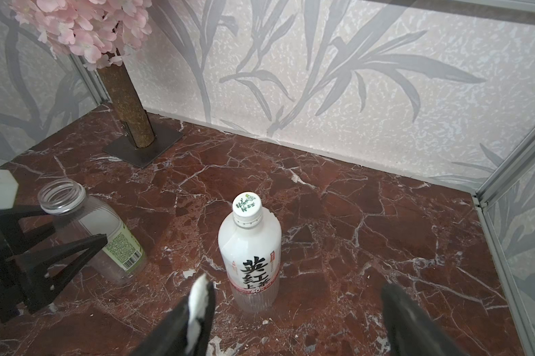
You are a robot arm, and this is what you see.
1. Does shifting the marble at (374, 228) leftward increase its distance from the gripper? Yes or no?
no
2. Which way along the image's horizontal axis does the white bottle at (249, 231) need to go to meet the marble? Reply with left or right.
right
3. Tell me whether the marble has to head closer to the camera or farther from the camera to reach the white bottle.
closer
